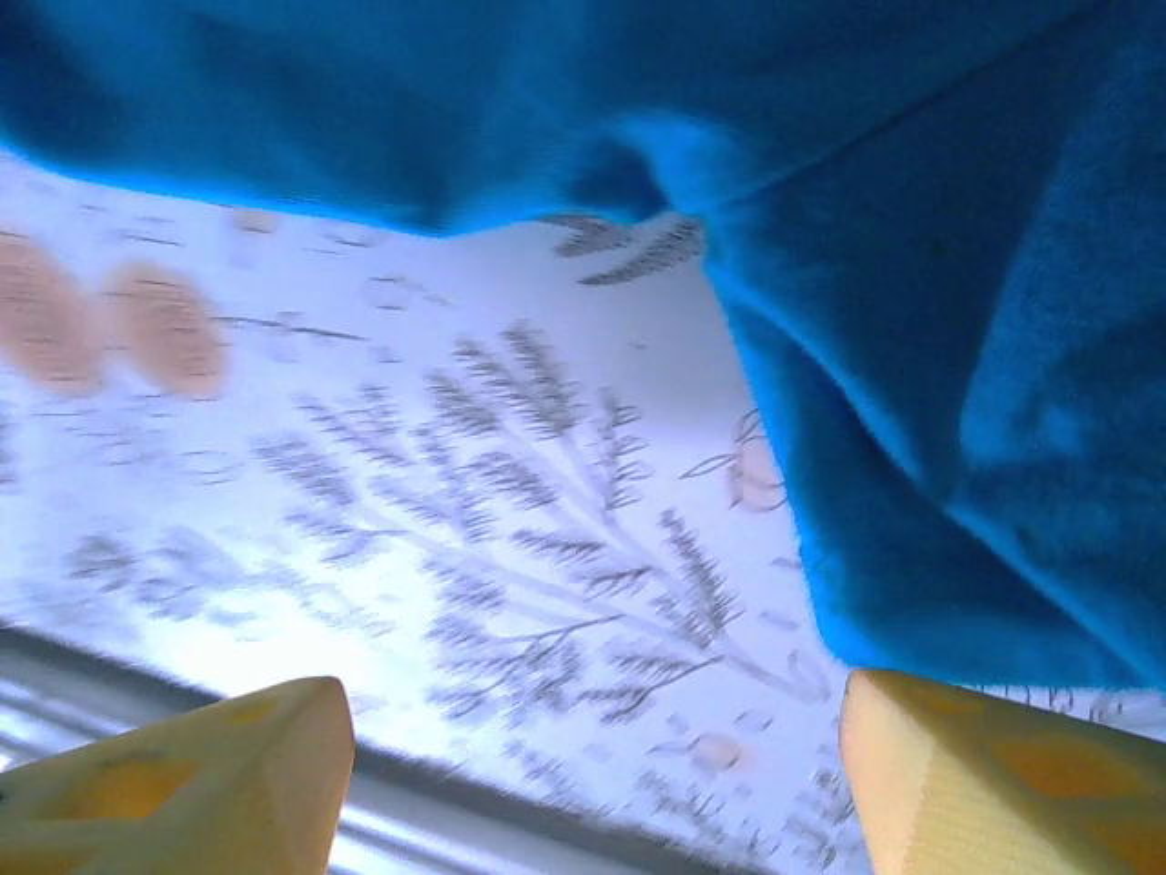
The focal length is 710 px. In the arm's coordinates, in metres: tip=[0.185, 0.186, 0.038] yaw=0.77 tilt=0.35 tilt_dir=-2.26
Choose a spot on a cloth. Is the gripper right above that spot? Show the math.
Cloth: pixel (911, 365)
Spot straight below the gripper: (667, 545)
Error right in the image: about 0.033 m
Error up in the image: about 0.041 m
Image right, in the arm's axes = (cos(yaw), sin(yaw)) = (cos(0.77), sin(0.77)) = (0.718, 0.696)
Image up, in the arm's axes = (-sin(yaw), cos(yaw)) = (-0.696, 0.718)
Move = error right * image right + error up * image up = 0.033 * (0.718, 0.696) + 0.041 * (-0.696, 0.718) = (-0.005, 0.052) m
New position = tip + move = (0.185, 0.186) + (-0.005, 0.052) = (0.180, 0.238) m
Length of the move = sqrt((-0.005)^2 + 0.052^2) = 0.052 m
Lined up (within 0.02 m)? 0.052 >= 0.02, so no
